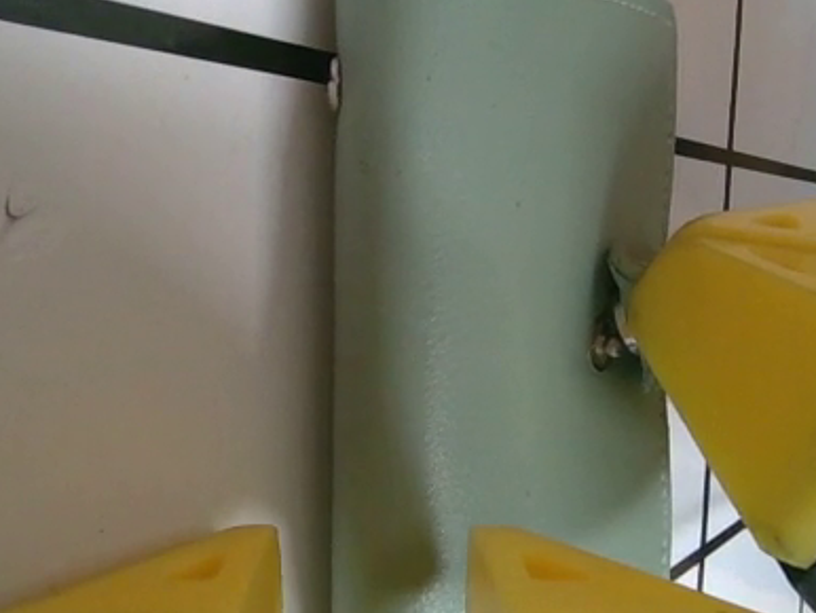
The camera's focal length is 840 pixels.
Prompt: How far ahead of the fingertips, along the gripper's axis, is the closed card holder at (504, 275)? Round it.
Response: The forward distance from the fingertips along the gripper's pointing direction to the closed card holder at (504, 275) is 2 centimetres.

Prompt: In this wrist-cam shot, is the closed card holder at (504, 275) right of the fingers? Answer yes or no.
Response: yes

